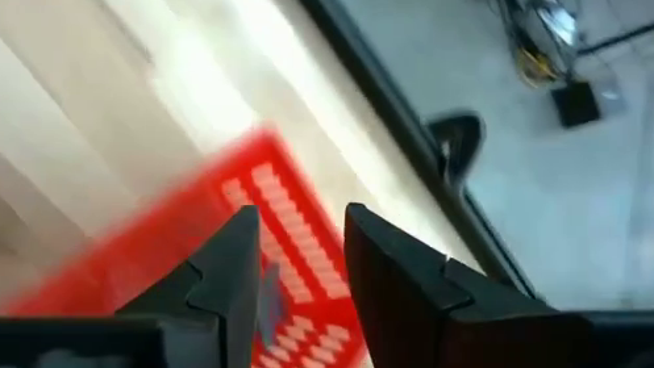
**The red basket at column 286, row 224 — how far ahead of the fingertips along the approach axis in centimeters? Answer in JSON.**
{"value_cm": 12.0}

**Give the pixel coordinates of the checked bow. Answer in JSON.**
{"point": null}

